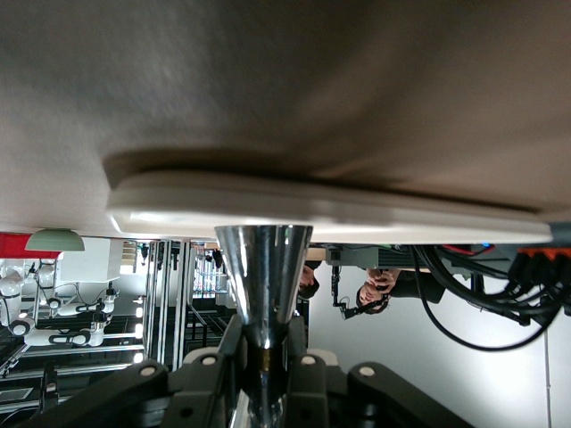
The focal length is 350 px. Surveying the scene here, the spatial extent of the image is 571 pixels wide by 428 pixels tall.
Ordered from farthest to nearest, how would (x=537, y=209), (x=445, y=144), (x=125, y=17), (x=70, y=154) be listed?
(x=537, y=209) > (x=70, y=154) > (x=445, y=144) > (x=125, y=17)

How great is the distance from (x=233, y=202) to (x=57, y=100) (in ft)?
0.151

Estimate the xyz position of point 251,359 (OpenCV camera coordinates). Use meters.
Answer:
(-0.014, 0.054, 0.131)

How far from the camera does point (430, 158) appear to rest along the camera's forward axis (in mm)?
90

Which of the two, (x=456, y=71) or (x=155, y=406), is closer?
(x=456, y=71)

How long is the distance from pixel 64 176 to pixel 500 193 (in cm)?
17.1

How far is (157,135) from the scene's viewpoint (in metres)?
0.079

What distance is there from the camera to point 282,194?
100 mm

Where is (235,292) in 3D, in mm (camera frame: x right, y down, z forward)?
(-20, 28, 132)

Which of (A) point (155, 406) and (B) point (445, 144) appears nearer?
(B) point (445, 144)

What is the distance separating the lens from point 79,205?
0.849 feet

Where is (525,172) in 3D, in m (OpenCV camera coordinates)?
(0.070, -0.013, 0.101)

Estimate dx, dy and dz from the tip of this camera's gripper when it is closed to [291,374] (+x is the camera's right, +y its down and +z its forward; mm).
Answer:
(11, -12, -54)

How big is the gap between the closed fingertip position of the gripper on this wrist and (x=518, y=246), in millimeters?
276

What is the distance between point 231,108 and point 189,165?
0.148ft

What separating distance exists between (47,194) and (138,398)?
0.147 m

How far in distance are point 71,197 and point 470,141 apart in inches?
8.36

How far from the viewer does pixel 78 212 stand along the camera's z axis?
13.37 inches

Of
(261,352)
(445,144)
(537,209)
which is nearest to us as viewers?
(445,144)

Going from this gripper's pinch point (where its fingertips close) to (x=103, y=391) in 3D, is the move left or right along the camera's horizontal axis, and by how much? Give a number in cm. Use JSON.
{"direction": "left", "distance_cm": 4.4}

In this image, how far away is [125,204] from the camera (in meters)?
0.096

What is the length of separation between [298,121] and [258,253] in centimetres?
6.2

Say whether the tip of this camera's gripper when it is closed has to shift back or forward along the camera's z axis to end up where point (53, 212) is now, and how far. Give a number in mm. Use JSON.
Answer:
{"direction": "forward", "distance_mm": 191}

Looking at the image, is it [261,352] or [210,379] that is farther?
[261,352]

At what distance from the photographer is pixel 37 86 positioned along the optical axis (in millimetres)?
55

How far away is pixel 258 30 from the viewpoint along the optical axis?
41 millimetres

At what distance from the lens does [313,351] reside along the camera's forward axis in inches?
5.24
